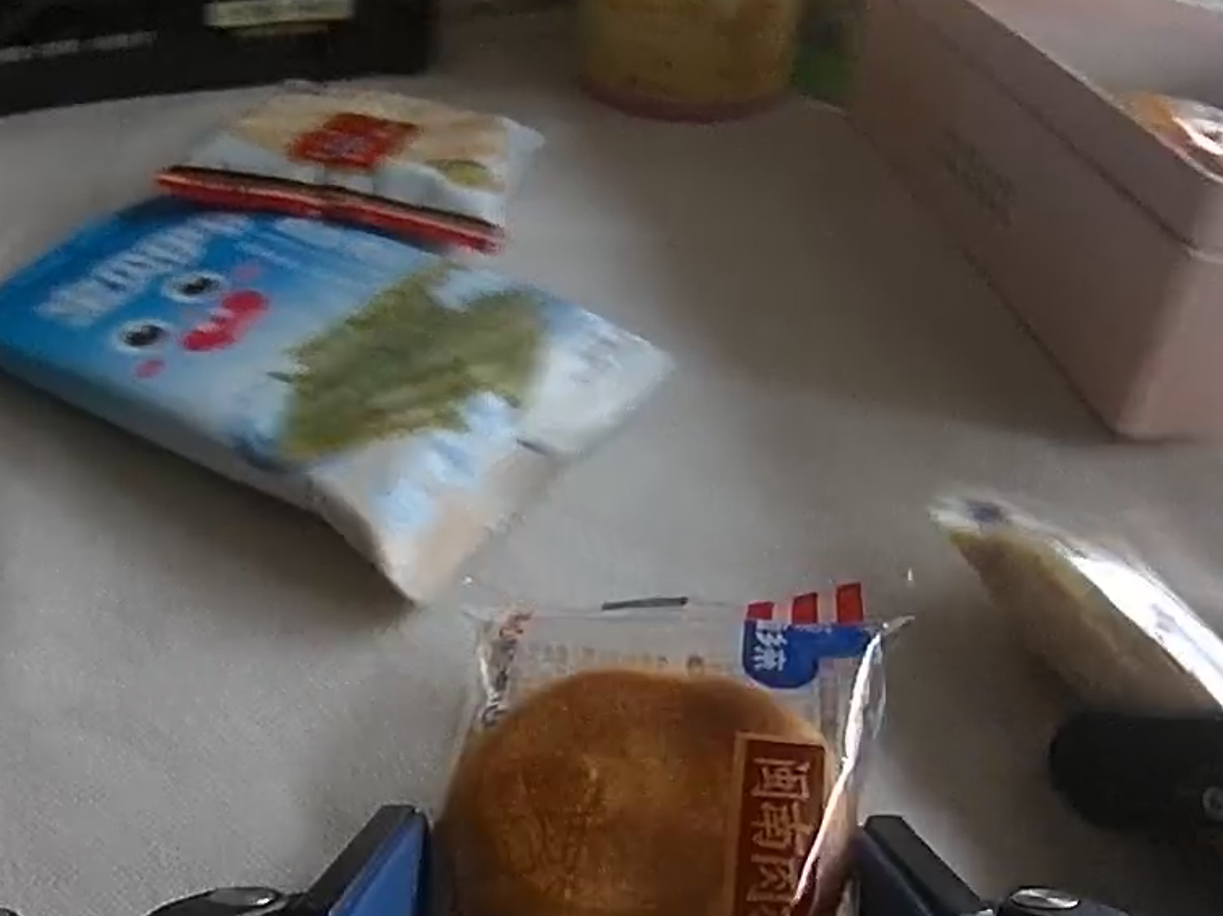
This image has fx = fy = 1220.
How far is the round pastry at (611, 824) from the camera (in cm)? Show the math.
True span ≈ 3.6 cm
Endpoints: (459, 763), (728, 872)
Span in pixels = √((728 − 459)² + (872 − 763)²) = 290 px
Depth = focal length × true span ÷ span in pixels = 1220 × 3.6 ÷ 290 = 15.1 cm
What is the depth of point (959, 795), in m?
0.189
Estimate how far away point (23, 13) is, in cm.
34.1
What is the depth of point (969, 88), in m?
0.328
